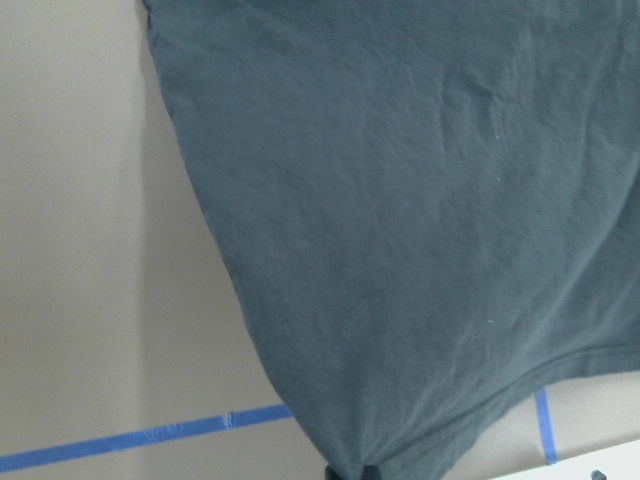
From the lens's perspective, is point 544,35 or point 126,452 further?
point 544,35

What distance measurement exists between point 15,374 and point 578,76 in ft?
1.386

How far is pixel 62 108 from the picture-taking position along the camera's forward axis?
11.73 inches

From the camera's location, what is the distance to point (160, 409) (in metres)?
0.299

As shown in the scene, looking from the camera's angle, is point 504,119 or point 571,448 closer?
point 504,119

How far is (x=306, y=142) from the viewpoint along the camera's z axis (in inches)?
11.08

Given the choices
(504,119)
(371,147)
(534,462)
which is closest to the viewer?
(371,147)

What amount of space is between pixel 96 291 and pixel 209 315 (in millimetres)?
73

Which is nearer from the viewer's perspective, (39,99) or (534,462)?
(39,99)

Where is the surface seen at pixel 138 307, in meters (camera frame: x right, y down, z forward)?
(-0.118, 0.042, 0.302)

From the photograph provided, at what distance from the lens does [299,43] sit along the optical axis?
0.962 feet

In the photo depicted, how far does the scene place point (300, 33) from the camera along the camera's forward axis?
294 mm

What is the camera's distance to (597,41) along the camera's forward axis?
1.104 feet

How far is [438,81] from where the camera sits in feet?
0.991

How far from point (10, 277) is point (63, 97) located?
0.389ft

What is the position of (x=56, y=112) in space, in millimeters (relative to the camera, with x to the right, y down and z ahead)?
(-169, -83, 297)

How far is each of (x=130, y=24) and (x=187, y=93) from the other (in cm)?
6.8

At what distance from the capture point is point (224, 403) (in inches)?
12.04

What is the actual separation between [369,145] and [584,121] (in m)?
0.162

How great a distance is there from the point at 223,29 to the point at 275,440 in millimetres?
269

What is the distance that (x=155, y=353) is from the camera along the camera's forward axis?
30.2 cm

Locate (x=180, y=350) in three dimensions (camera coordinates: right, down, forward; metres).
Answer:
(-0.092, 0.071, 0.305)

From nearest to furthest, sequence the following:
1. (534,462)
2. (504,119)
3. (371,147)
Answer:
1. (371,147)
2. (504,119)
3. (534,462)
